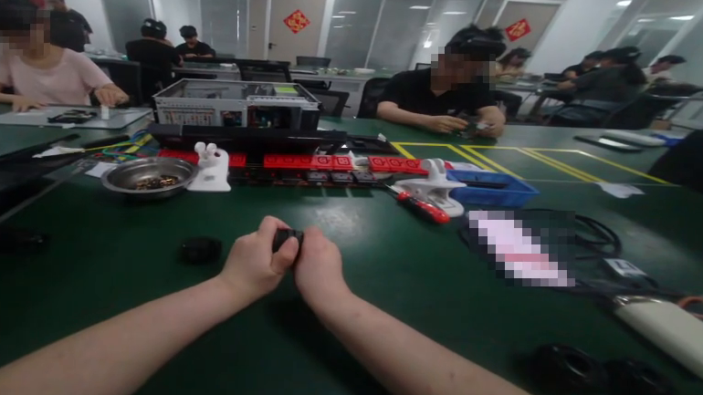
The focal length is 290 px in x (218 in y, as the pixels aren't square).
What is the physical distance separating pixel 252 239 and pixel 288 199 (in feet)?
0.842

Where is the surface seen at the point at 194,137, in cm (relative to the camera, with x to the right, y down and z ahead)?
(-35.3, -18.0, 57.1)

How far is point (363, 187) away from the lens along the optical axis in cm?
64.0

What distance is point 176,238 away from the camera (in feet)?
1.328

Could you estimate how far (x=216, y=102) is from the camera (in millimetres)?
593

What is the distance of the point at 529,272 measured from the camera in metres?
0.483

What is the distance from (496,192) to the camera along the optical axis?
647 mm

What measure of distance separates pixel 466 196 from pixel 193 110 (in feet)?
2.126

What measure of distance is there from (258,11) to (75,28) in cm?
330.4

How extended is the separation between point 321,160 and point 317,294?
0.417 m

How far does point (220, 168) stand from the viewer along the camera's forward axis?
530 millimetres

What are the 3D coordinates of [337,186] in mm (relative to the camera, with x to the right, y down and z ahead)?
(-30, -32, 620)

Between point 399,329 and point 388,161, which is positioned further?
point 388,161

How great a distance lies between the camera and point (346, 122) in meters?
1.264

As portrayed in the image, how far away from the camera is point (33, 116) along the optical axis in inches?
26.85

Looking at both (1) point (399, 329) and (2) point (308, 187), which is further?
(2) point (308, 187)

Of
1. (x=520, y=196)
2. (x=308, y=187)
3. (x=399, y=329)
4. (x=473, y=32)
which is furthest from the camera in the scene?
(x=473, y=32)

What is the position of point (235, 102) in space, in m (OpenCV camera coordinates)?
(-0.268, -0.297, 0.602)

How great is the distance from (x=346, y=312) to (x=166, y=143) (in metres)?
0.525

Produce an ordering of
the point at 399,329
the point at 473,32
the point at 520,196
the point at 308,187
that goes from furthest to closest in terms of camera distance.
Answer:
the point at 473,32 → the point at 520,196 → the point at 308,187 → the point at 399,329

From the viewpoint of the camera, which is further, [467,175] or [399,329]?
[467,175]

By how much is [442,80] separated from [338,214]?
1.116 meters

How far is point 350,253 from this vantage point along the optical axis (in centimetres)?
45.8
